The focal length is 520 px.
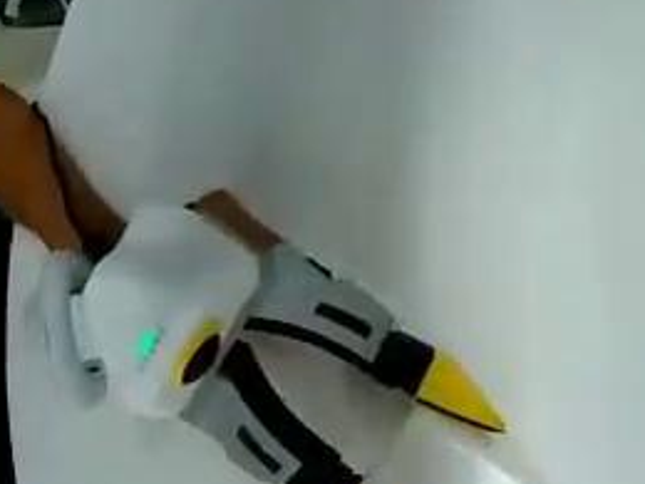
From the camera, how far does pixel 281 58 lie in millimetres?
329

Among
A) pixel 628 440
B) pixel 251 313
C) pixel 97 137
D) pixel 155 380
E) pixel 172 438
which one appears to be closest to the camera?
pixel 155 380

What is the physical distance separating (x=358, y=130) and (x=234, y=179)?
0.079m

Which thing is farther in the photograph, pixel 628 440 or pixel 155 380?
pixel 628 440

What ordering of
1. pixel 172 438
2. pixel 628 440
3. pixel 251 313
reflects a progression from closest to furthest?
pixel 251 313 < pixel 628 440 < pixel 172 438

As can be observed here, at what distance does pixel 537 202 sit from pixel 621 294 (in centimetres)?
7.2

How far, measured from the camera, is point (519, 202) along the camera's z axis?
281 millimetres

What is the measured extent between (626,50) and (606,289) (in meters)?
0.163

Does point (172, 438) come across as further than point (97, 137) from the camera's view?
No

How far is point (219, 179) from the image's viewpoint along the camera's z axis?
1.054 feet

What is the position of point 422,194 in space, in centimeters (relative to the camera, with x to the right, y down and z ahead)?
(5.5, -2.7, 29.3)

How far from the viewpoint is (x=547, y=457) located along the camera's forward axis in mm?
250

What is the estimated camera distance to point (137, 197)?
0.333 m

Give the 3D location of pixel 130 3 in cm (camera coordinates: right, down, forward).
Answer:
(-16.3, -19.7, 37.2)

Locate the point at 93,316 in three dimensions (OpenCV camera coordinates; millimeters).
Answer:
(-82, 21, 172)

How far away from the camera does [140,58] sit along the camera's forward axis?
0.356m

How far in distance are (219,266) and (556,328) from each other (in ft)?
0.612

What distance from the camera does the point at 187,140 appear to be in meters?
0.332

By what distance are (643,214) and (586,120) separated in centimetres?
6.7

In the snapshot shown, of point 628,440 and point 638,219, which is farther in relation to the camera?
point 638,219

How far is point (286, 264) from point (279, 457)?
0.280 feet

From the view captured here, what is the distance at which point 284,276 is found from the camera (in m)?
0.219

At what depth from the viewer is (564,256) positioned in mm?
270
